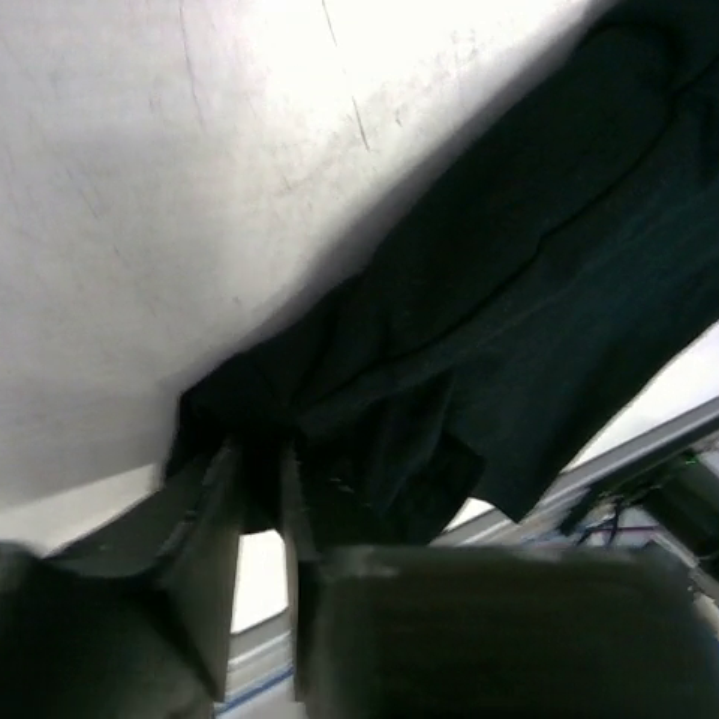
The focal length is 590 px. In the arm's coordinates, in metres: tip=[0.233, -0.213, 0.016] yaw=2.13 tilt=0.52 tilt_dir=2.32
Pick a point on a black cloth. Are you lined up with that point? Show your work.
Black cloth: at (593, 232)
Where the gripper would land: (263, 434)
Error right in the image ≈ 0.071 m
Error up in the image ≈ 0.049 m
Image right, in the arm's axes = (cos(yaw), sin(yaw)) = (cos(2.13), sin(2.13)) = (-0.531, 0.848)
Image up, in the arm's axes = (-sin(yaw), cos(yaw)) = (-0.848, -0.531)
Move = error right * image right + error up * image up = 0.071 * (-0.531, 0.848) + 0.049 * (-0.848, -0.531) = (-0.079, 0.034) m
Goal = tip + move = (0.233, -0.213) + (-0.079, 0.034) = (0.154, -0.179) m
Distance to move = sqrt((-0.079)^2 + 0.034^2) = 0.086 m
Lined up (within 0.02 m)? 0.086 >= 0.02, so no
